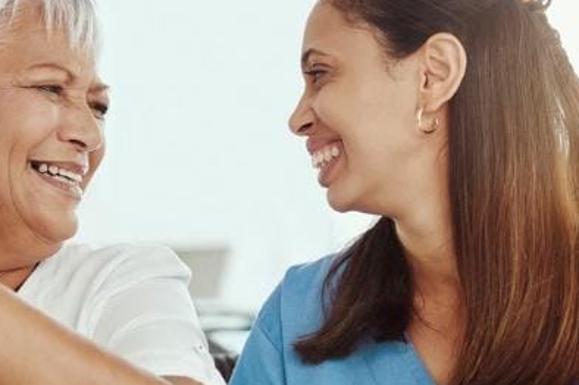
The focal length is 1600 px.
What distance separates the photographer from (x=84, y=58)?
164cm

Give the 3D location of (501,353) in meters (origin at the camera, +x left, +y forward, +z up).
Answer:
(-0.22, 1.68, -0.17)

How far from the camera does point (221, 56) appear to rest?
631 cm

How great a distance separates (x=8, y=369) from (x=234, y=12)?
5158 mm

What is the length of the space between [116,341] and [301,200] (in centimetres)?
469

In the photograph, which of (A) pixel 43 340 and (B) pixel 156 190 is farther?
(B) pixel 156 190

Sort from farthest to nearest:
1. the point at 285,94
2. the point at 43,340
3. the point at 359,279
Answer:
the point at 285,94
the point at 359,279
the point at 43,340

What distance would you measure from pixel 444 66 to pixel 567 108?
154 mm

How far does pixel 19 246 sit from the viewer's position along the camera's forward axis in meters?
1.60

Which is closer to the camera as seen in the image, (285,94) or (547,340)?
(547,340)

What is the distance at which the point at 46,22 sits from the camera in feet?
5.31

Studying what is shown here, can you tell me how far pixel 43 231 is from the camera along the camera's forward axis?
1.58m

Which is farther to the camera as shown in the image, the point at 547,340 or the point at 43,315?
the point at 547,340

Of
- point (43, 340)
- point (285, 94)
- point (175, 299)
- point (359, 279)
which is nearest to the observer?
point (43, 340)

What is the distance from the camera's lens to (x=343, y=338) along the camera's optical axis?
175 cm

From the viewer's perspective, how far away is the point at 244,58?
624 centimetres

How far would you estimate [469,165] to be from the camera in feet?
5.83

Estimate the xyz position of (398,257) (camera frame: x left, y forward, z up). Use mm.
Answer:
(-125, 1850, -75)

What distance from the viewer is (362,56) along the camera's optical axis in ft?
5.91

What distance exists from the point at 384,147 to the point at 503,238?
16 cm

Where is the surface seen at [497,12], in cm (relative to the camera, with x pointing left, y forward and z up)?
(-23, 181, 20)

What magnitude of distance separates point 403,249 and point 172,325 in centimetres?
46

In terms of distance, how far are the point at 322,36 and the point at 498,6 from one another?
197 mm
